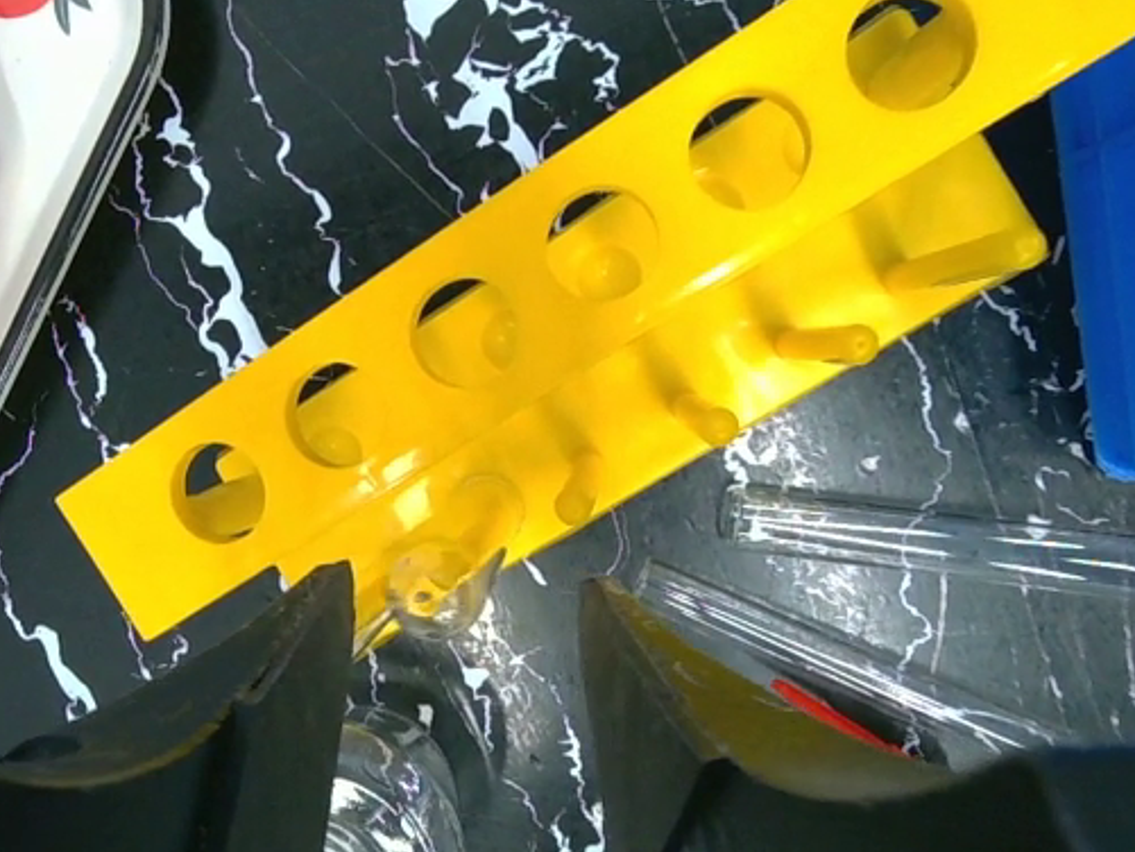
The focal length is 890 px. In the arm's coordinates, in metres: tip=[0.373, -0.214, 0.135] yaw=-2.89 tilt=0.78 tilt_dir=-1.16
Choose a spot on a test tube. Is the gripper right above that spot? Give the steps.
Test tube: at (1002, 551)
Where the gripper would land: (468, 588)
Error right in the image ≈ 0.134 m
Error up in the image ≈ -0.010 m (measured parallel to the ground, though from here the point appears above the landing spot)
Image right, in the arm's axes = (cos(yaw), sin(yaw)) = (cos(-2.89), sin(-2.89)) = (-0.969, -0.249)
Image up, in the arm's axes = (-sin(yaw), cos(yaw)) = (0.249, -0.969)
Move = error right · image right + error up · image up = 0.134 · (-0.969, -0.249) + (-0.010) · (0.249, -0.969) = (-0.132, -0.024) m
New position = tip + move = (0.373, -0.214) + (-0.132, -0.024) = (0.241, -0.238) m
Distance to move = √((-0.132)² + (-0.024)²) = 0.134 m
Lined up (within 0.02 m)? 0.134 ≥ 0.02, so no
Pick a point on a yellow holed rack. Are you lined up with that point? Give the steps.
Yellow holed rack: at (805, 196)
Where the gripper would land: (468, 588)
Error right in the image ≈ 0.057 m
Error up in the image ≈ 0.070 m
Image right, in the arm's axes = (cos(yaw), sin(yaw)) = (cos(-2.89), sin(-2.89)) = (-0.969, -0.249)
Image up, in the arm's axes = (-sin(yaw), cos(yaw)) = (0.249, -0.969)
Move = error right · image right + error up · image up = 0.057 · (-0.969, -0.249) + 0.070 · (0.249, -0.969) = (-0.038, -0.082) m
New position = tip + move = (0.373, -0.214) + (-0.038, -0.082) = (0.335, -0.296) m
Distance to move = √((-0.038)² + (-0.082)²) = 0.090 m
Lined up (within 0.02 m)? 0.090 ≥ 0.02, so no
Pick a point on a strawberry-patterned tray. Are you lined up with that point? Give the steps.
Strawberry-patterned tray: at (50, 12)
Where the gripper would land: (468, 588)
Error right in the image ≈ -0.152 m
Error up in the image ≈ 0.148 m
Image right, in the arm's axes = (cos(yaw), sin(yaw)) = (cos(-2.89), sin(-2.89)) = (-0.969, -0.249)
Image up, in the arm's axes = (-sin(yaw), cos(yaw)) = (0.249, -0.969)
Move = error right · image right + error up · image up = -0.152 · (-0.969, -0.249) + 0.148 · (0.249, -0.969) = (0.184, -0.106) m
New position = tip + move = (0.373, -0.214) + (0.184, -0.106) = (0.557, -0.320) m
Distance to move = √(0.184² + (-0.106)²) = 0.212 m
Lined up (within 0.02 m)? 0.212 ≥ 0.02, so no
